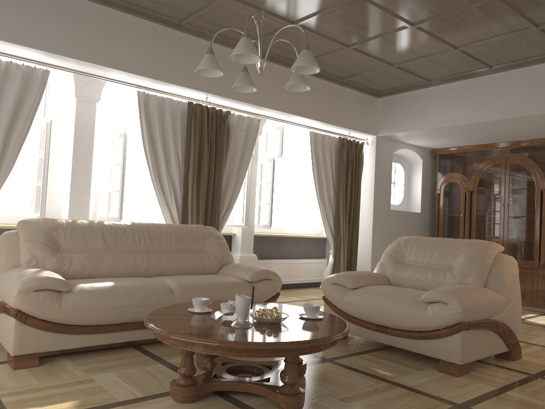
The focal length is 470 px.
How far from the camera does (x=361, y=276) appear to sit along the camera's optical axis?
156 inches

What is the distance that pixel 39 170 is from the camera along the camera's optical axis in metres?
4.59

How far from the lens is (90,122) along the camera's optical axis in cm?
478

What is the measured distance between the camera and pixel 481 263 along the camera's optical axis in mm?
3625

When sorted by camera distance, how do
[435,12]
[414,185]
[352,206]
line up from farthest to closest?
[414,185]
[352,206]
[435,12]

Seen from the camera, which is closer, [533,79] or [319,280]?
[533,79]

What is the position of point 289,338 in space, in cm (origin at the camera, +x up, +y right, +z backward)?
(-65, 8, -228)

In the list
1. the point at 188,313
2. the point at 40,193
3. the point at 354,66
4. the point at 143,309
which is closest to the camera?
the point at 188,313

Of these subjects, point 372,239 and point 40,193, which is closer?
point 40,193

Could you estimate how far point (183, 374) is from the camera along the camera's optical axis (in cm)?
244

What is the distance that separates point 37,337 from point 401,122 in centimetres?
528

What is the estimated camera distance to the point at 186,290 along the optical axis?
11.5ft

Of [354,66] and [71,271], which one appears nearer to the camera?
[71,271]

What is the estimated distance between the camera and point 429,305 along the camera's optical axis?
10.8 ft

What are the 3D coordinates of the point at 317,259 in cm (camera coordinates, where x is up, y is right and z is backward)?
(-85, 70, -738)

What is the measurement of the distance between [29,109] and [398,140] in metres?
5.03

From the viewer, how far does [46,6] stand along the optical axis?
4010 millimetres

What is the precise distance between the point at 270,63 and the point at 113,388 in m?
4.13

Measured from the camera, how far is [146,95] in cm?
479

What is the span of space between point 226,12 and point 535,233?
16.5ft

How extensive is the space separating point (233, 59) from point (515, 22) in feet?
10.3

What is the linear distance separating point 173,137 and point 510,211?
4.87 m

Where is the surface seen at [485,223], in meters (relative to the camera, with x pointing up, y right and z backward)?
(-0.28, 3.17, -7.03)
